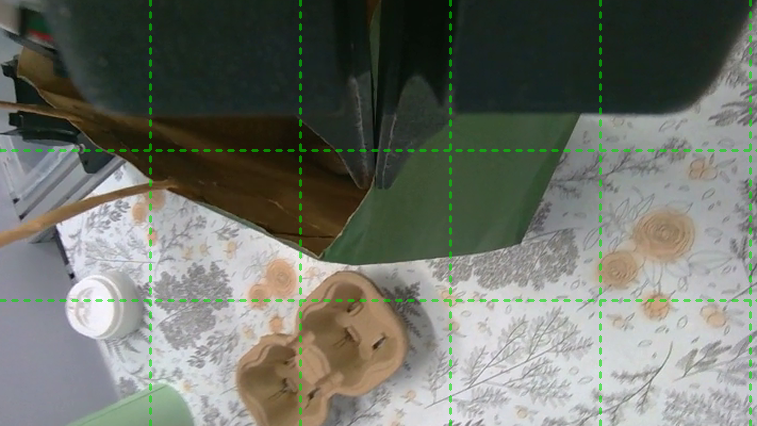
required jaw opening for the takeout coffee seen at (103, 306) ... 96 mm
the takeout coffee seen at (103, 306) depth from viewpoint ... 607 mm
